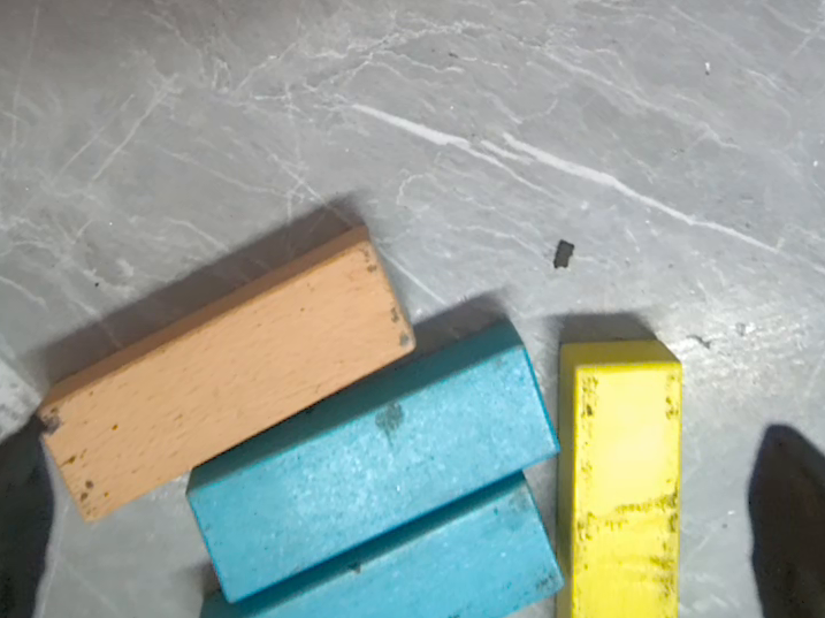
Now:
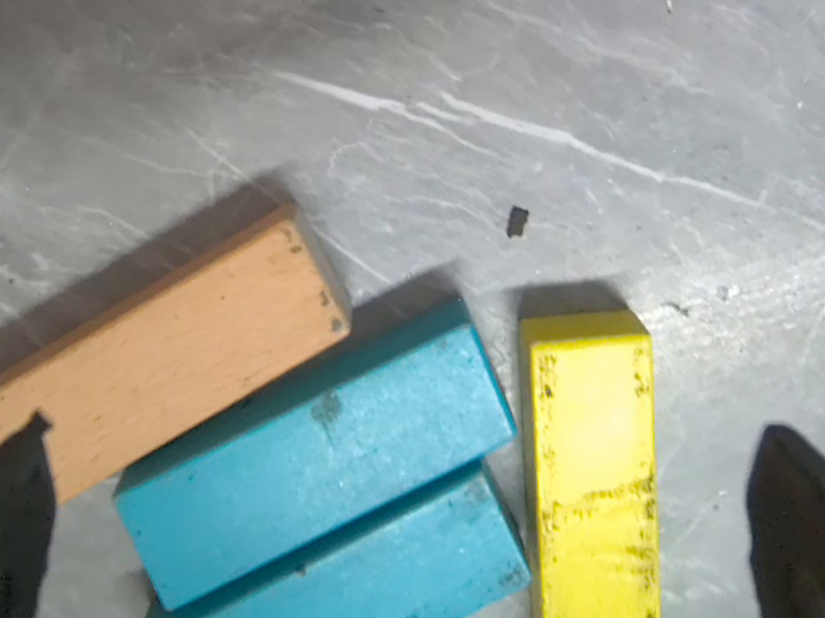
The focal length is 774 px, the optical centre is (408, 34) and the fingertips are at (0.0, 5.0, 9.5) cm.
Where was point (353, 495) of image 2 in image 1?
[408, 499]
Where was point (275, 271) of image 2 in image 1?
[352, 287]
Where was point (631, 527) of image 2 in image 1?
[655, 539]
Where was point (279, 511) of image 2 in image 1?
[339, 511]
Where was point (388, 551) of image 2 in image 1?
[437, 553]
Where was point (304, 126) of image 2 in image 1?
[378, 155]
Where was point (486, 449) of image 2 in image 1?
[529, 461]
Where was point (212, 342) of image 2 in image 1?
[289, 350]
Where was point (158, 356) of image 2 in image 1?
[238, 361]
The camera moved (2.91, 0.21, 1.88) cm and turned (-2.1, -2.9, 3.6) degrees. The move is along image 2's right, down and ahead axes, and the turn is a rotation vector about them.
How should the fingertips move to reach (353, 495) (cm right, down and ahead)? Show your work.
In image 1: (408, 499)
Lens distortion: small
Without the rotation = (408, 499) rotated by (2.1, 2.9, -3.6) degrees = (475, 460)
Disparity in x = 475 - 353 = 122 px
Pixels from centre = 475 - 408 = 67 px
Depth = (focal length · move right - pixels from centre · move ahead) / disparity = (774 · 2.91 - 67 · 1.88) / 122 = (2252.34 - 125.96) / 122 = 2126.38 / 122 = 17.4 cm
Right of the camera ≈ -1.2 cm
Down from the camera ≈ 9.7 cm
Offset = (right, down, depth) - fingertips = (-1.2, 9.7, 17.4) - (0.0, 5.0, 9.5) = (-1.2, 4.7, 7.9) cm
Between the fingers? no
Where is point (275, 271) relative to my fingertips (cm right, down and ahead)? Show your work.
In image 1: (352, 287)
Lens distortion: small
Without the rotation = (352, 287) rotated by (2.1, 2.9, -3.6) degrees = (407, 257)
Disparity in x = 407 - 275 = 132 px
Pixels from centre = 407 - 408 = -1 px
Depth = (focal length · move right - pixels from centre · move ahead) / disparity = (774 · 2.91 - (-1) · 1.88) / 132 = (2252.34 - (-1.88)) / 132 = 2254.22 / 132 = 17.1 cm
Right of the camera ≈ -2.9 cm
Down from the camera ≈ 4.9 cm
Offset = (right, down, depth) - fingertips = (-2.9, 4.9, 17.1) - (0.0, 5.0, 9.5) = (-2.9, -0.1, 7.6) cm
Between the fingers? no
